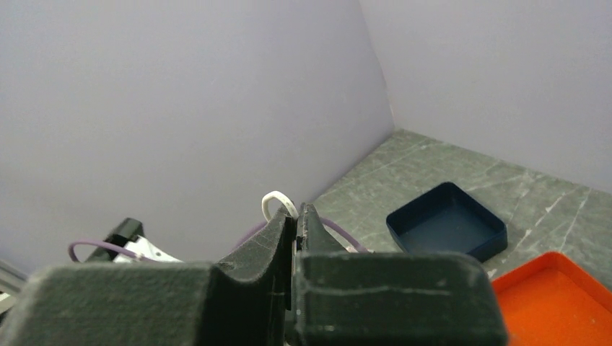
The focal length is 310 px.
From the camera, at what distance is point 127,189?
0.693 meters

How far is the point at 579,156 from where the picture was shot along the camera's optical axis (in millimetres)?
627

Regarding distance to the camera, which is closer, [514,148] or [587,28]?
[587,28]

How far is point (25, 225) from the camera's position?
61.8 centimetres

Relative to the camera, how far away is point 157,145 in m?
0.699

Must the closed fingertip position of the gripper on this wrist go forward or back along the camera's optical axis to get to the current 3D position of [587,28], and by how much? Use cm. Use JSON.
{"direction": "forward", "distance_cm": 34.3}

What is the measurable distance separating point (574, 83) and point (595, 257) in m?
0.312

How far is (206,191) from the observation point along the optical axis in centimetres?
79.5

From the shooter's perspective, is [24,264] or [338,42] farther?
[338,42]

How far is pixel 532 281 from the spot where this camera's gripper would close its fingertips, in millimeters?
602

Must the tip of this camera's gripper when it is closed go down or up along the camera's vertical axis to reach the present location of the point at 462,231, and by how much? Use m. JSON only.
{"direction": "down", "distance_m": 0.115}

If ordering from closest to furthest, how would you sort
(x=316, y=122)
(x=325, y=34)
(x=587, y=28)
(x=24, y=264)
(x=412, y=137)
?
(x=587, y=28)
(x=24, y=264)
(x=325, y=34)
(x=316, y=122)
(x=412, y=137)

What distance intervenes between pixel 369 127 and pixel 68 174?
800mm

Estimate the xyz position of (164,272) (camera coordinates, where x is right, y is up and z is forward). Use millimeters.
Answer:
(-16, -11, 33)

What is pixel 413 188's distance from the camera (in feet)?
2.755

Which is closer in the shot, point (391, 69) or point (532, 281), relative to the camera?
point (532, 281)

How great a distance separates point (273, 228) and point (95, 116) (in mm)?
671

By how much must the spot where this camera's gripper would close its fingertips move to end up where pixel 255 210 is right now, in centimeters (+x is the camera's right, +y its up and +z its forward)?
(-15.5, -9.3, 74.1)

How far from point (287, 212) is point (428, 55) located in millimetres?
783

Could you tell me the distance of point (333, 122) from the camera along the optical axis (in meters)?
0.937

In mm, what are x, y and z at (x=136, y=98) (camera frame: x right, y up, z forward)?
(-365, 152, 646)

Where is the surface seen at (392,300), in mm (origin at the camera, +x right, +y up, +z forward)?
(8, -13, 31)

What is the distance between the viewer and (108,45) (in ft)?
1.947

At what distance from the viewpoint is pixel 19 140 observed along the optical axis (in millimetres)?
569

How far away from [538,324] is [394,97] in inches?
27.55

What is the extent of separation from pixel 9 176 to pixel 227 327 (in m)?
0.774

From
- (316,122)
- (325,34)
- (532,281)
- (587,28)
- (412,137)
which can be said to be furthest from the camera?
(412,137)
